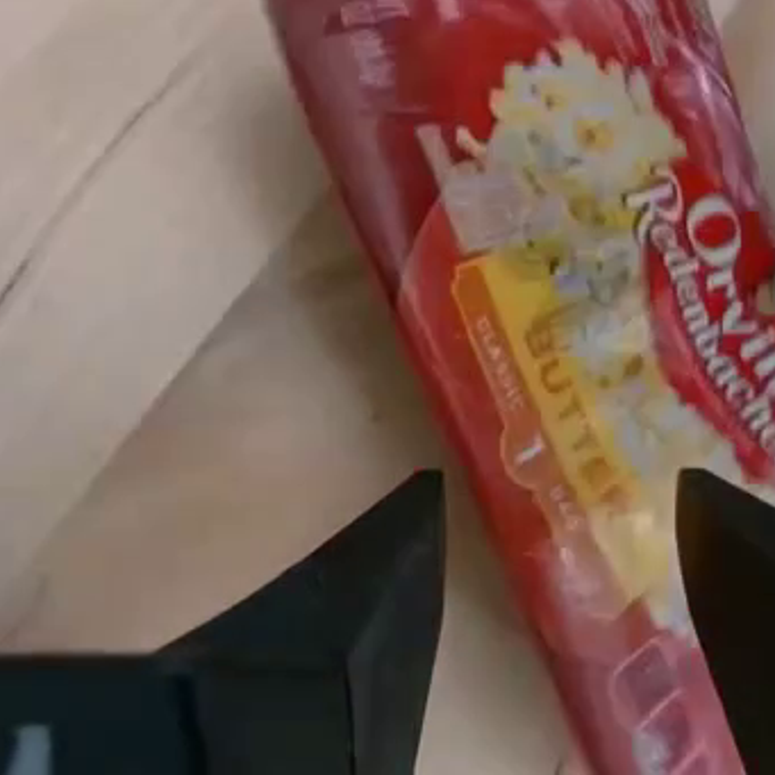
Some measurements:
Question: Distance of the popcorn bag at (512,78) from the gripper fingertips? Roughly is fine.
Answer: The popcorn bag at (512,78) is 7 cm away.

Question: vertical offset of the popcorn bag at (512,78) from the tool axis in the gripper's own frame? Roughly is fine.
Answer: Shift 6 cm up.

